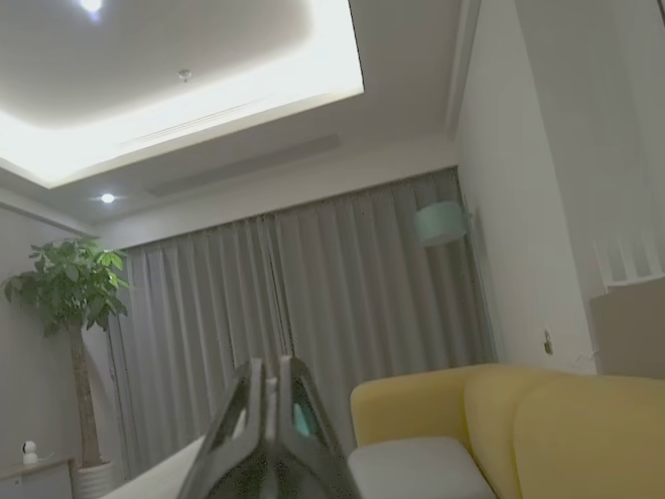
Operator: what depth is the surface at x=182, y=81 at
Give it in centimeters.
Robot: 290 centimeters
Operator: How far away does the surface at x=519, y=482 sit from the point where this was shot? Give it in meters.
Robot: 1.43 meters
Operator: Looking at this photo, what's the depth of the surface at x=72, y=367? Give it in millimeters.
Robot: 3258 millimeters
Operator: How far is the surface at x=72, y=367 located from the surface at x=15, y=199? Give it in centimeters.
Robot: 122 centimeters
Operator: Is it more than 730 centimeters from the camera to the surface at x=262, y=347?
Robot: no
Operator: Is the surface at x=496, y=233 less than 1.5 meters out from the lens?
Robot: no
